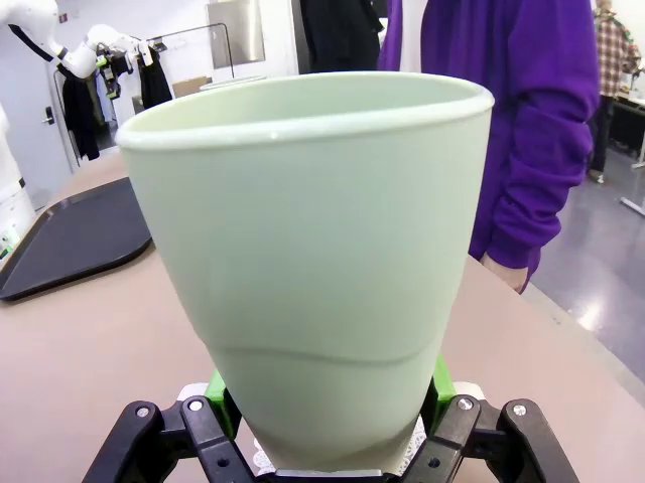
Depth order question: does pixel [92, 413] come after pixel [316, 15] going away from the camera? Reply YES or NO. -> NO.
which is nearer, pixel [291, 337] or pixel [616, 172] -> pixel [291, 337]
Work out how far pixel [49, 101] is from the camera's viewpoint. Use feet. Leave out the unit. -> 9.6
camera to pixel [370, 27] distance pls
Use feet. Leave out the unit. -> 6.5
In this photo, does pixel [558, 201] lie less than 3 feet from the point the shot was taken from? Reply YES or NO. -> YES.
